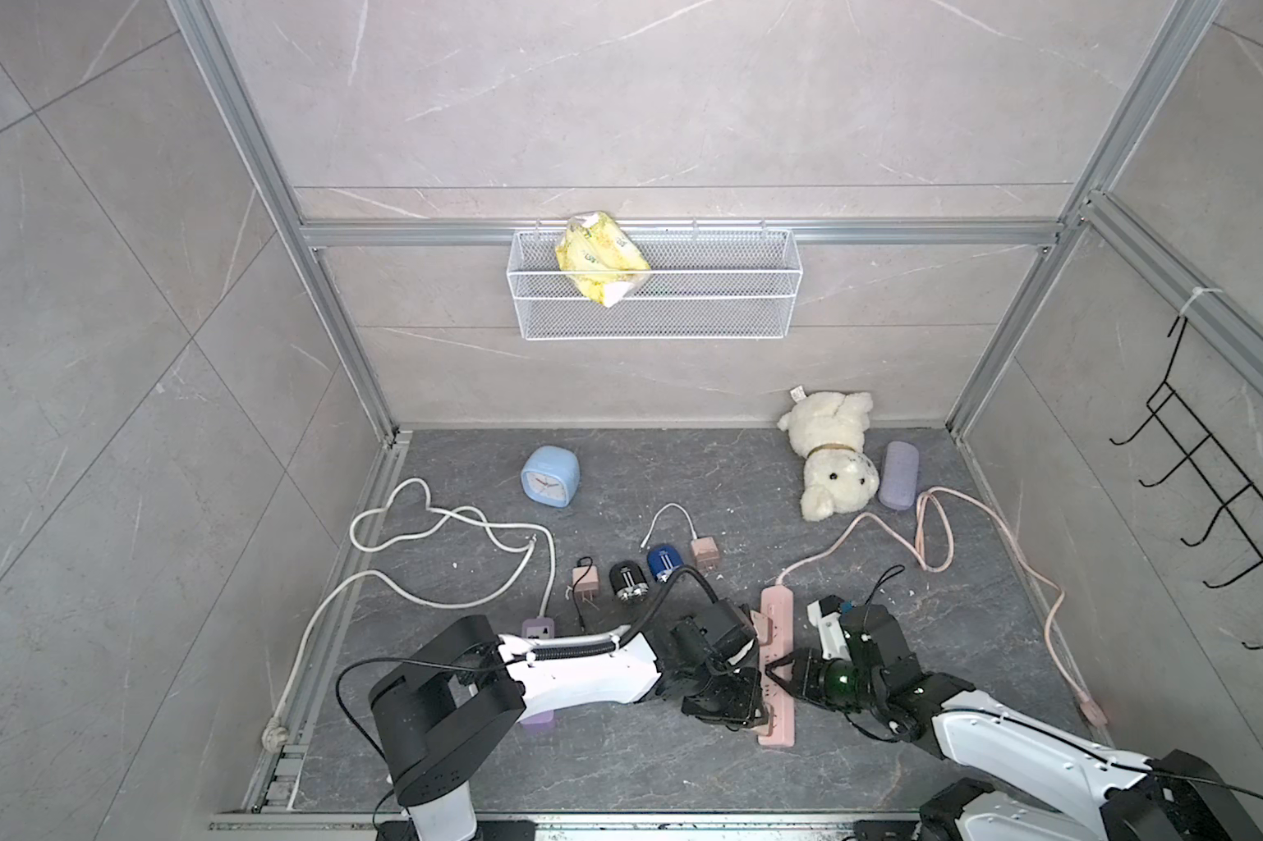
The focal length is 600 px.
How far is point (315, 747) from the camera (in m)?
0.842
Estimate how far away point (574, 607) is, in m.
0.962
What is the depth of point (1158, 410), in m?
0.786
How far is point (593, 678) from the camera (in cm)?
53.8
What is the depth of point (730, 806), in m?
0.791
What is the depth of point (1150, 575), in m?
0.818
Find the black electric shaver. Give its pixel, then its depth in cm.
(629, 582), 96.5 cm
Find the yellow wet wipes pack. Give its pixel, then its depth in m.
(594, 249), 0.882 m
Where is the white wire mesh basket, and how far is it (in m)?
(736, 281), 0.919 m
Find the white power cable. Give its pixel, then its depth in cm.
(492, 527), 106.4 cm
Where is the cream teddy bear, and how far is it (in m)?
(839, 473), 1.051 m
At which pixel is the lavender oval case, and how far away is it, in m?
(899, 487), 1.096 m
